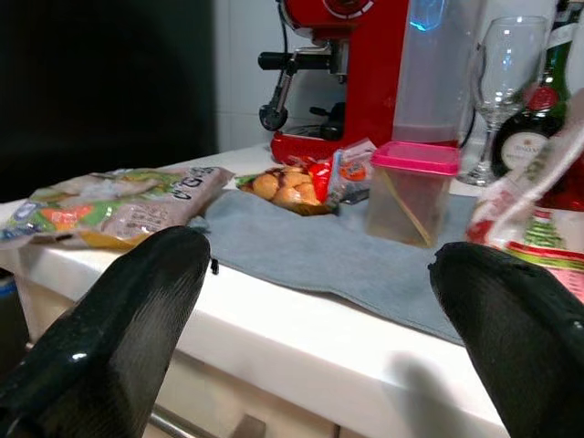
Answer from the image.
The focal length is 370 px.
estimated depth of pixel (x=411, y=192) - 27.0 cm
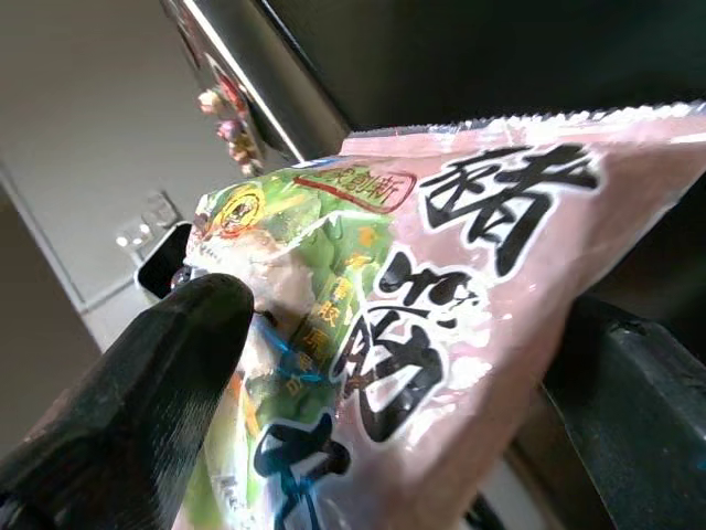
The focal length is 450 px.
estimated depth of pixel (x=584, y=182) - 7.1 cm
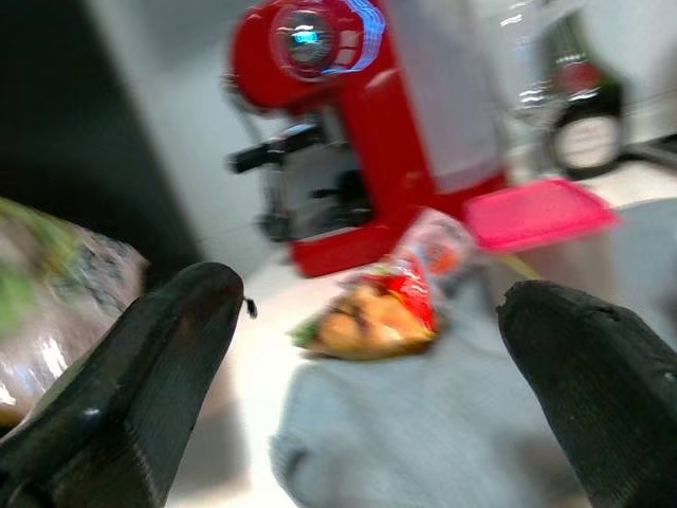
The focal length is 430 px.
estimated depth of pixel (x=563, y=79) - 44.5 cm
